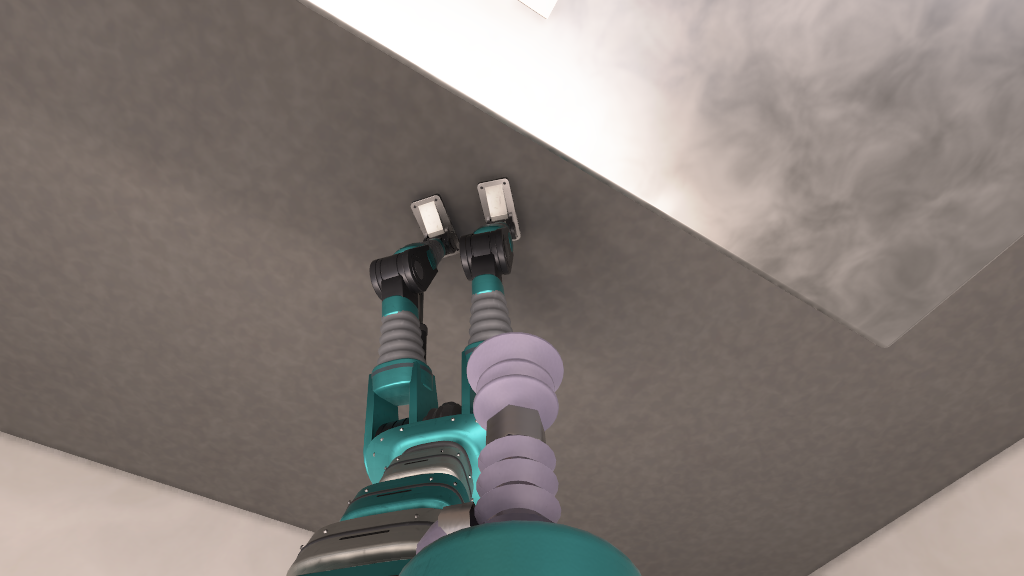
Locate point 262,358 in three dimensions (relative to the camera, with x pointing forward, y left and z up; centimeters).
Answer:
(170.2, 89.0, -25.1)

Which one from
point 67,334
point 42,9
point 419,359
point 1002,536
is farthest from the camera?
point 1002,536

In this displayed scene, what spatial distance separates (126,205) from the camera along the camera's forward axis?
4.659 ft

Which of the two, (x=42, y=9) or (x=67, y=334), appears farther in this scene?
(x=67, y=334)

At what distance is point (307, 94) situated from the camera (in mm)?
1262

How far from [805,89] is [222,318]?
1.748 metres

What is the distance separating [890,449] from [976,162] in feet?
6.469

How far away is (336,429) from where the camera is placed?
1875 millimetres

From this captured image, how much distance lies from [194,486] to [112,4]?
5.984 feet

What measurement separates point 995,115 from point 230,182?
5.178ft

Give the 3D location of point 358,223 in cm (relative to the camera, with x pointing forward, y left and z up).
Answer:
(144.3, 46.4, 19.5)

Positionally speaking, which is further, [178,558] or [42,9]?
[178,558]

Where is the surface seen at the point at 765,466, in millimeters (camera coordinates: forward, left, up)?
(1960, -1041, -733)

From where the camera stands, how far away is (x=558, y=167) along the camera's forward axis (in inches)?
53.28

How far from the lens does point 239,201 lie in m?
1.411

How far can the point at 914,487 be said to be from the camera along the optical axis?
201.7cm

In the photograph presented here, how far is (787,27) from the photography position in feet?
1.277

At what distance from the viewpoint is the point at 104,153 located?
1344 millimetres

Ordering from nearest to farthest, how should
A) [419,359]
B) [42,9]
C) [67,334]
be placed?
[419,359] → [42,9] → [67,334]

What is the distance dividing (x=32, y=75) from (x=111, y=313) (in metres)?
0.745

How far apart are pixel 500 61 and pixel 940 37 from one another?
0.362m

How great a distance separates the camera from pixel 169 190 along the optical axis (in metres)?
1.396

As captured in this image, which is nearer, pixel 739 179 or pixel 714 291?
pixel 739 179
